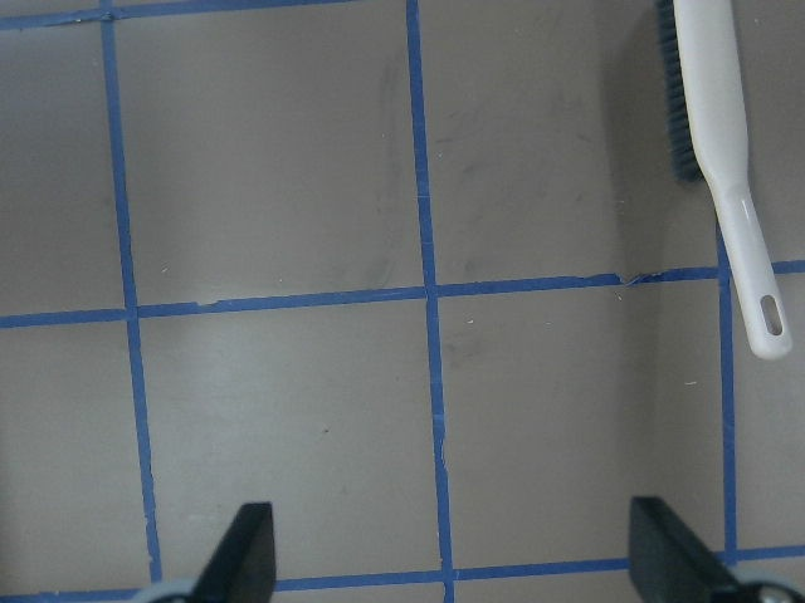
Q1. The gripper must shift which way to line up with the white brush handle seen at (706, 28), left or right? Tell me briefly.
A1. Pretty sure it's right.

Q2. Distance the end effector must still advance to draw even with the white brush handle seen at (706, 28)? Tell me briefly.
A2. Around 0.267 m to go.

